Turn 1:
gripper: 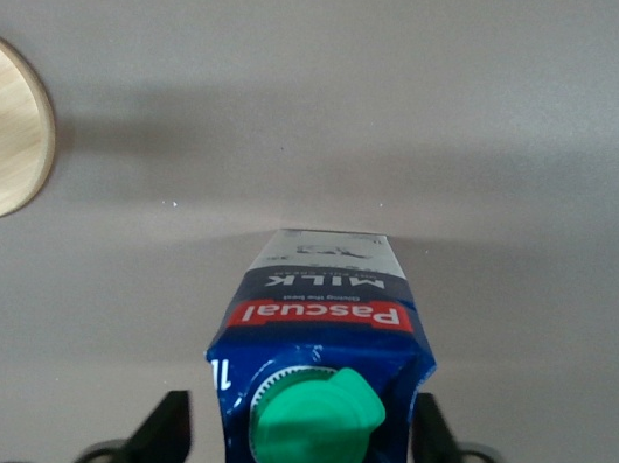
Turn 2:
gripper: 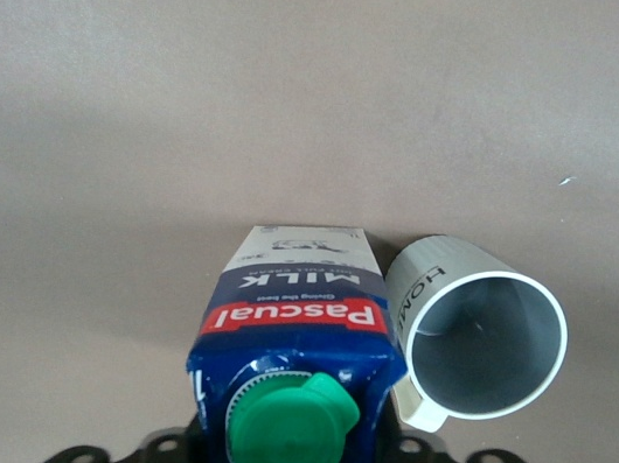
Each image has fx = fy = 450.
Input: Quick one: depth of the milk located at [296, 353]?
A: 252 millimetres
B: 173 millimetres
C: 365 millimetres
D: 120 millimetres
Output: D
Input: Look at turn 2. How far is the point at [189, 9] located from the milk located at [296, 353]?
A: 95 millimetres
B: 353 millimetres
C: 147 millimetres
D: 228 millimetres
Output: D
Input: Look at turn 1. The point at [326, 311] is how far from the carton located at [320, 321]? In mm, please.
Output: 8 millimetres
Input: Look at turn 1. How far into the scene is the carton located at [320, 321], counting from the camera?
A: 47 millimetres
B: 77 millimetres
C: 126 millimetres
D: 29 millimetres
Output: C
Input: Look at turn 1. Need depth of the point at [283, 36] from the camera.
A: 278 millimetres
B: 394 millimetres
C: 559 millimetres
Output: A
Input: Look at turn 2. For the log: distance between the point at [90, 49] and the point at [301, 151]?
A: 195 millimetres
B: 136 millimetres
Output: B
